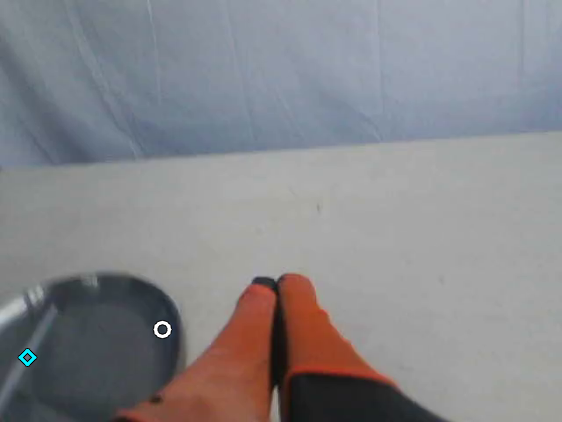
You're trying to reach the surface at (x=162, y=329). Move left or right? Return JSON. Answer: {"value": "left"}
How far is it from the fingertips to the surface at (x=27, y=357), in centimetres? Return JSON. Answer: {"value_cm": 37.3}
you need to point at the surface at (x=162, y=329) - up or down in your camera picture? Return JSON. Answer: {"value": "down"}
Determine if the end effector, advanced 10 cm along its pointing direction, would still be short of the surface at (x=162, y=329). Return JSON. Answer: {"value": true}
